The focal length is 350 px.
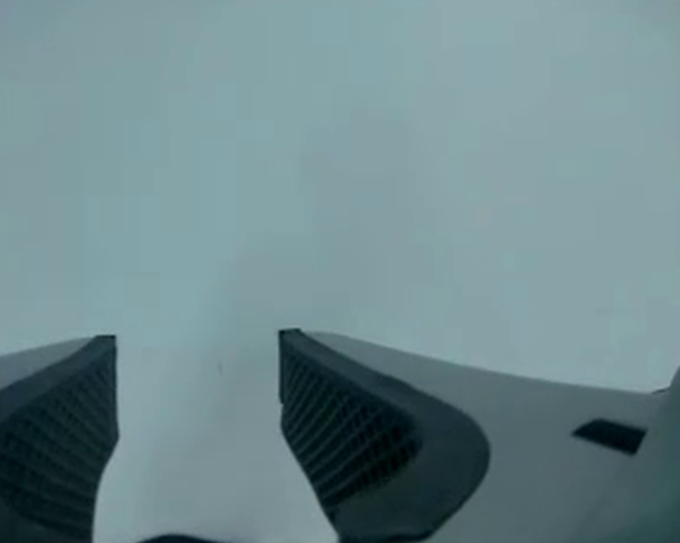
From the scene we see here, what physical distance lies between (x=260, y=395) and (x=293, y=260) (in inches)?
8.27

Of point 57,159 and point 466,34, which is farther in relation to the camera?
point 466,34

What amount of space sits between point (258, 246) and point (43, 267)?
1.241ft

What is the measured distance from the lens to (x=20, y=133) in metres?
0.473

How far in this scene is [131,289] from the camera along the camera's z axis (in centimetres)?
51.2

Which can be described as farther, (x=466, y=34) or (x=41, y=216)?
(x=466, y=34)

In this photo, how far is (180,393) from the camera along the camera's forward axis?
0.519 meters

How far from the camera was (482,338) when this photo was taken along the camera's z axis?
0.627 metres

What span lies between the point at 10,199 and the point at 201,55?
19.15 inches

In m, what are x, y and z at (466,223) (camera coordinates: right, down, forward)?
(0.218, -0.075, 0.645)

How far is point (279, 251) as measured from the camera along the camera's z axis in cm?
57.2

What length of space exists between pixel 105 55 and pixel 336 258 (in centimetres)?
62.4

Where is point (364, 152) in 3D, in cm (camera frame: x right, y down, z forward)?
(5.0, -20.2, 62.0)

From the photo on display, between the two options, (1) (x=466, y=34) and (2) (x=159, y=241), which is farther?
(1) (x=466, y=34)

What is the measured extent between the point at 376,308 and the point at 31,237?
60.1cm

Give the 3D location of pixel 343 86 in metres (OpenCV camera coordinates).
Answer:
(0.025, -0.339, 0.628)

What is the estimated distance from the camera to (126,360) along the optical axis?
1.646 ft

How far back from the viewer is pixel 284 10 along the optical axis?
62.3 centimetres

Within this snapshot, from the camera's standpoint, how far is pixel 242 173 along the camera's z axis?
1.870ft

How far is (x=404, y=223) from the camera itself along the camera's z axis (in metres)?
0.621

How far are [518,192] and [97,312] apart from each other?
758mm
